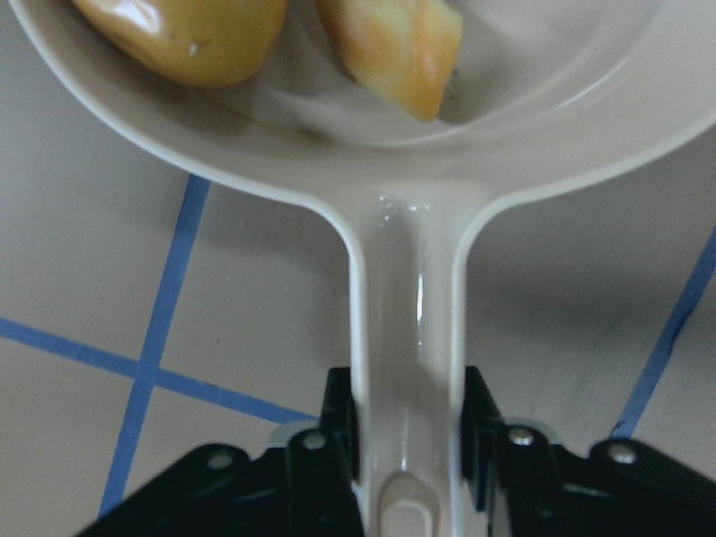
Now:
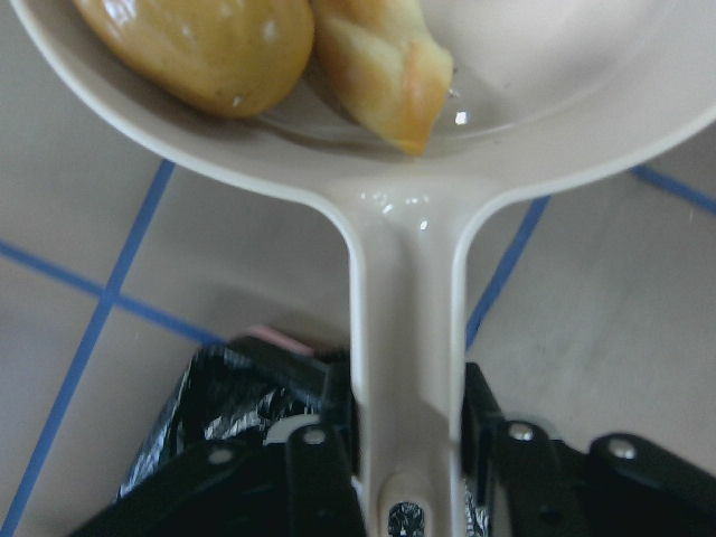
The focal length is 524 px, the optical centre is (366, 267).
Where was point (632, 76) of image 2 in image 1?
out of view
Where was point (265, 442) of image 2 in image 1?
on the gripper
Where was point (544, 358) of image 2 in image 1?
out of view
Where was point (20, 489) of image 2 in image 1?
out of view
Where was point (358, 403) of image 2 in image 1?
moved
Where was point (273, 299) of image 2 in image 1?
out of view
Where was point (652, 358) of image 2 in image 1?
out of view
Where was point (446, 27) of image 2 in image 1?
out of view
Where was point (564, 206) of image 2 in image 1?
out of view
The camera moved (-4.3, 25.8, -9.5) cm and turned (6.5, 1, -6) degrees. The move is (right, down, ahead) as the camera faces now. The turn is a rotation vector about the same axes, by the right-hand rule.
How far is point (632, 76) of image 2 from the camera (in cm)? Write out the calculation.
Match in image 1: out of view, so can't triangulate
Estimated depth ≈ 17.5 cm
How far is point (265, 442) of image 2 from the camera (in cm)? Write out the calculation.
Match in image 1: it moves with the camera, so can't triangulate
Estimated depth ≈ 11.4 cm
